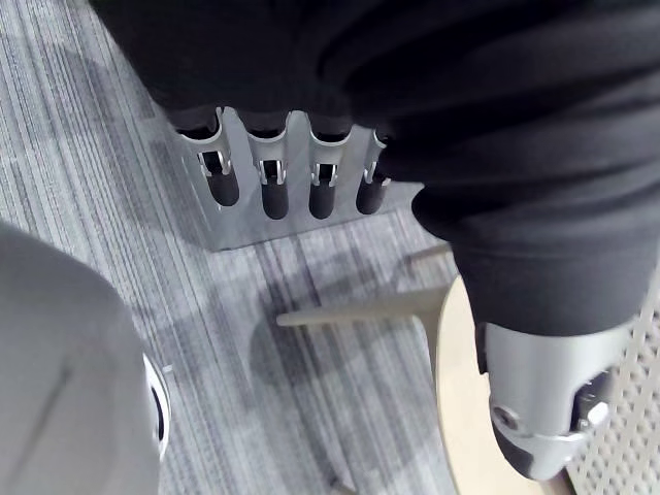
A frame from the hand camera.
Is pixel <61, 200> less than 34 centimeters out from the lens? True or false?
false

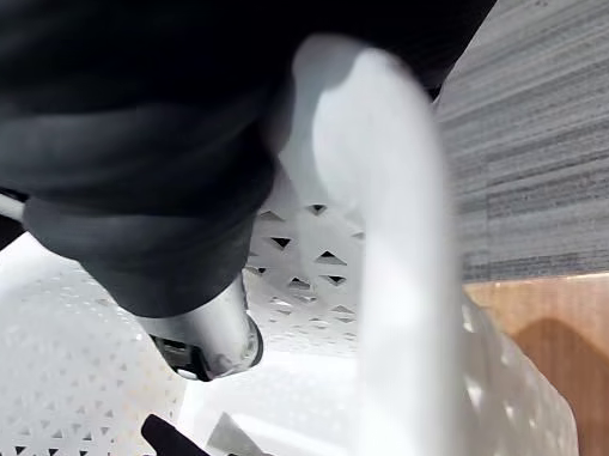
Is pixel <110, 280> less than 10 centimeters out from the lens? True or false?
true

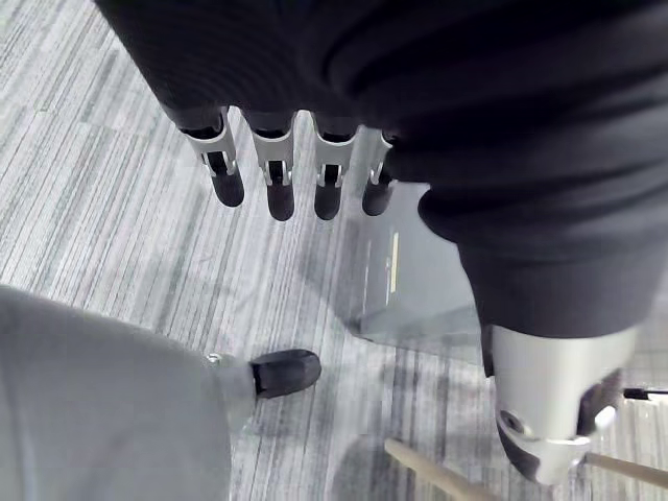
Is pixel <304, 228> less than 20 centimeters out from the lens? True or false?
false

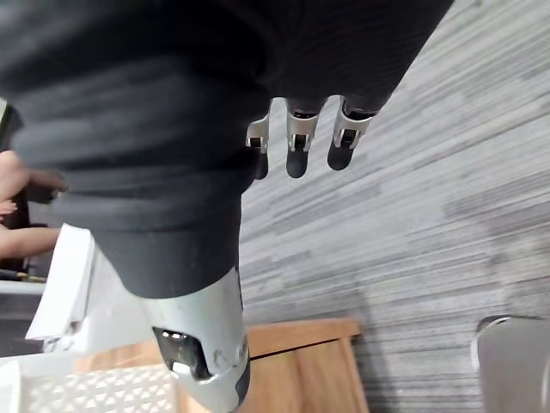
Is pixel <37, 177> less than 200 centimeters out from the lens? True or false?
true

